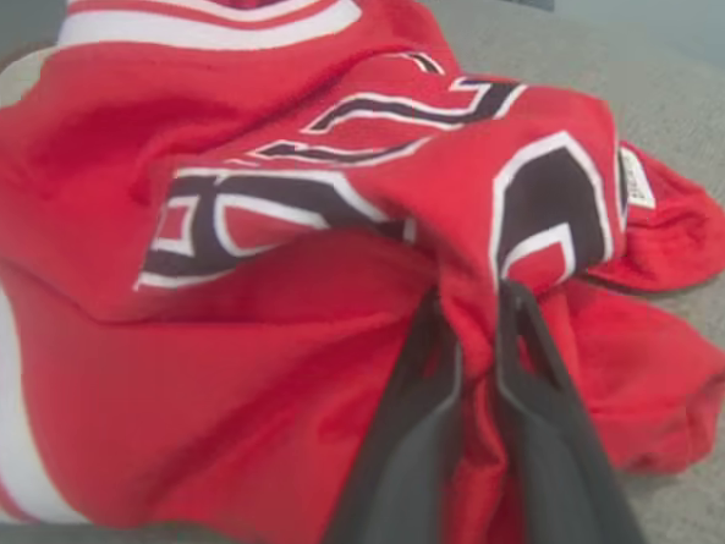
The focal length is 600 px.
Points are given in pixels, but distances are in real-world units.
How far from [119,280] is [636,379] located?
0.363 feet

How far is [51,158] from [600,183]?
0.13 meters

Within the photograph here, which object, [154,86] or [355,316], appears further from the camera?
[154,86]

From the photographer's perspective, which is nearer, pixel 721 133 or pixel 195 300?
pixel 195 300

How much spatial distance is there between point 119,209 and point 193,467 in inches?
2.49

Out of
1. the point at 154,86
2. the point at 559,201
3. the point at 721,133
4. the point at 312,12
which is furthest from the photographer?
the point at 721,133

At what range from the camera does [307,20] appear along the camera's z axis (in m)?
0.18

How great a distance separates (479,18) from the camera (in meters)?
0.30

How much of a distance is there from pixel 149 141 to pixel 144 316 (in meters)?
0.05

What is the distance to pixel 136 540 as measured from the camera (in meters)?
0.14

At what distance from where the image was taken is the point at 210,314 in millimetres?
130

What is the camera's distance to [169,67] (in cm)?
15.9

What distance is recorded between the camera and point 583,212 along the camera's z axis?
116 millimetres

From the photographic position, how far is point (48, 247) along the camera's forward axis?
0.14 metres

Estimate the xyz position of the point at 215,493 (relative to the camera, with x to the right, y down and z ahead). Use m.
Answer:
(-0.028, 0.043, 0.125)

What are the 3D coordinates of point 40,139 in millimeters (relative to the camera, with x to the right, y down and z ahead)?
(-73, -31, 154)

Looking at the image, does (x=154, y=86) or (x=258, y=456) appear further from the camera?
(x=154, y=86)

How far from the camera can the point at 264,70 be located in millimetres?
165

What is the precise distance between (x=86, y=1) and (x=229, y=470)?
12.2 centimetres

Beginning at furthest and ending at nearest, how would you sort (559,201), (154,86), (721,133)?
(721,133), (154,86), (559,201)

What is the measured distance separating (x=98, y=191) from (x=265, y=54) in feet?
0.18

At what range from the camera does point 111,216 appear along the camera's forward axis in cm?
15.1

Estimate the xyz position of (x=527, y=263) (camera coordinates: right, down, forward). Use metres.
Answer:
(0.030, -0.002, 0.109)
